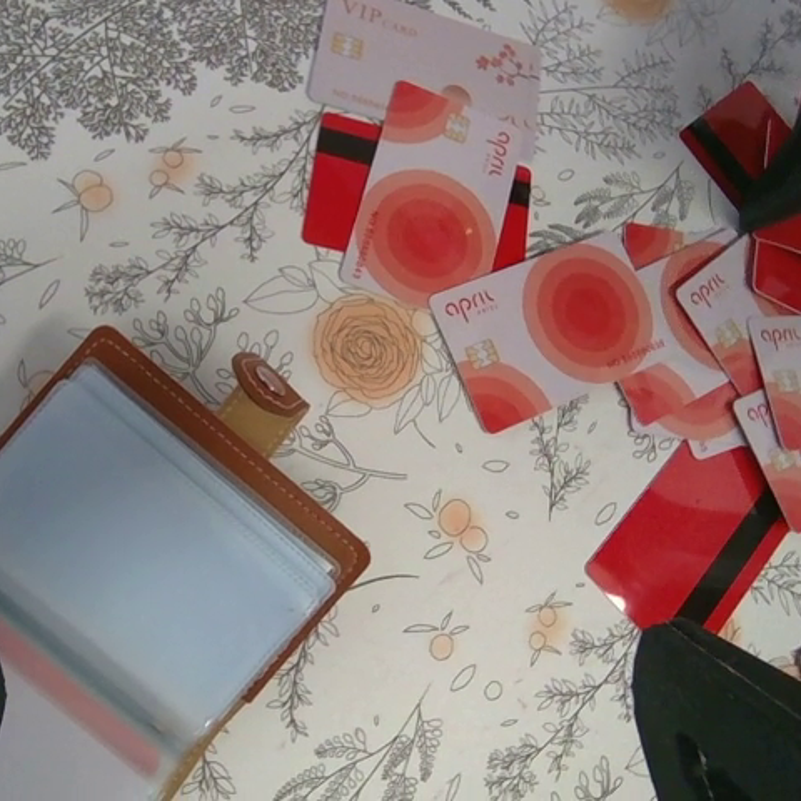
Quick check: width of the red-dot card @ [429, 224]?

It's about 53 millimeters across.

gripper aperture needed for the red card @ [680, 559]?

54 millimeters

